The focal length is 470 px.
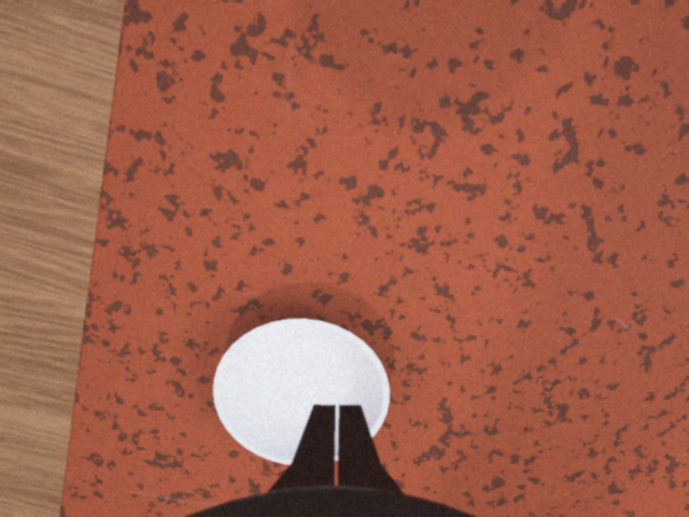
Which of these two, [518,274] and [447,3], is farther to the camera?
[518,274]

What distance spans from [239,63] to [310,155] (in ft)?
0.17

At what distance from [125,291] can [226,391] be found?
0.07 metres

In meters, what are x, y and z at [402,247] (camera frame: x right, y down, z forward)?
(0.029, -0.006, 0.239)

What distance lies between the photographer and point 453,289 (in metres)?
0.25

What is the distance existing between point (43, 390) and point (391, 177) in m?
1.26

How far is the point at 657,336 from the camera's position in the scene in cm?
25.8

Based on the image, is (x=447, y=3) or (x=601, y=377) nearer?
(x=447, y=3)

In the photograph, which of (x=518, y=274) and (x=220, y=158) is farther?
(x=518, y=274)

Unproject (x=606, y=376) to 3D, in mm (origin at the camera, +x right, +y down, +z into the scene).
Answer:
(148, 67, 267)

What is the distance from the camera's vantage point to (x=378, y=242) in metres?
0.24

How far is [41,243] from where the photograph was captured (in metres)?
1.03

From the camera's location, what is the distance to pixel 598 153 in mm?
223

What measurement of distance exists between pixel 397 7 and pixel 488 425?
0.23 meters

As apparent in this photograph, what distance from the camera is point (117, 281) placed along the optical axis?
9.68 inches

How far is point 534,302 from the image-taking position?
25.1 centimetres

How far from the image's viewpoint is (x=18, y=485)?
1274 mm

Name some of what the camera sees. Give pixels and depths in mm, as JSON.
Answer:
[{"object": "bowl", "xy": [294, 379], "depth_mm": 263}]
